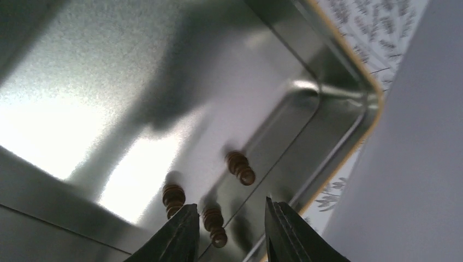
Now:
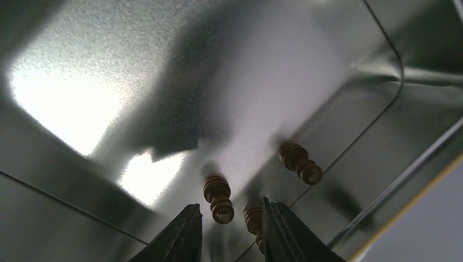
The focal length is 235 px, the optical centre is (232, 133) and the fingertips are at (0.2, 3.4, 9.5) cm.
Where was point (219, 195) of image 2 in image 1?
[174, 200]
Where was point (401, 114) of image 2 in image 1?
[321, 121]
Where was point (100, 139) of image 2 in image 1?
[80, 162]
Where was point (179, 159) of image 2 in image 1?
[148, 171]
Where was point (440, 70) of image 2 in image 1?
[340, 87]
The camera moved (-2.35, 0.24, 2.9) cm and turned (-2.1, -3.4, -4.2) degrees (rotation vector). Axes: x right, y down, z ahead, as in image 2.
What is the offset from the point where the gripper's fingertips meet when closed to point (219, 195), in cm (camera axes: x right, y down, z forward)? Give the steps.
Same point in image 1: (174, 200)
Lens distortion: small
Without the rotation = (174, 200) rotated by (2.1, 3.4, 4.2) degrees = (185, 186)
Parallax in x = 185 − 219 = -34 px
Pixels from centre = 185 − 232 = -47 px
Depth = (focal length × move right − pixels from centre × move ahead) ÷ parallax = (235 × (-2.35) − (-47) × 2.9) ÷ (-34) = (-552.25 − (-136.3)) ÷ (-34) = -415.95 ÷ (-34) = 12.2 cm
Right of the camera = (x − centre x) × depth ÷ focal length = (219 − 232) × 12.2 ÷ 235 = -0.7 cm
Down from the camera = (y − centre y) × depth ÷ focal length = (195 − 133) × 12.2 ÷ 235 = 3.2 cm
Offset = (right, down, depth) − fingertips = (-0.7, 3.2, 12.2) − (0.2, 3.4, 9.5) = (-0.9, -0.2, 2.7) cm
Between the fingers? no
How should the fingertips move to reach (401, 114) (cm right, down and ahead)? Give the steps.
Same point in image 1: (321, 121)
Lens distortion: small
Without the rotation = (321, 121) rotated by (2.1, 3.4, 4.2) degrees = (339, 119)
Parallax in x = 339 − 401 = -62 px
Pixels from centre = 339 − 232 = 107 px
Depth = (focal length × move right − pixels from centre × move ahead) ÷ parallax = (235 × (-2.35) − 107 × 2.9) ÷ (-62) = (-552.25 − 310.3) ÷ (-62) = -862.55 ÷ (-62) = 13.9 cm
Right of the camera = (x − centre x) × depth ÷ focal length = (401 − 232) × 13.9 ÷ 235 = 10.0 cm
Down from the camera = (y − centre y) × depth ÷ focal length = (114 − 133) × 13.9 ÷ 235 = -1.1 cm
Offset = (right, down, depth) − fingertips = (10.0, -1.1, 13.9) − (0.2, 3.4, 9.5) = (9.8, -4.5, 4.4) cm
Between the fingers? no
